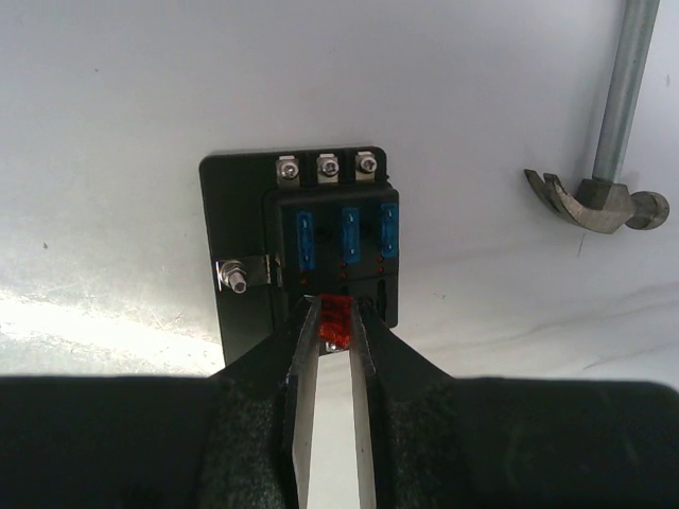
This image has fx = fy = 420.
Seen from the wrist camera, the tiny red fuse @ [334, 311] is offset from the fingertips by 3 millimetres to the right.
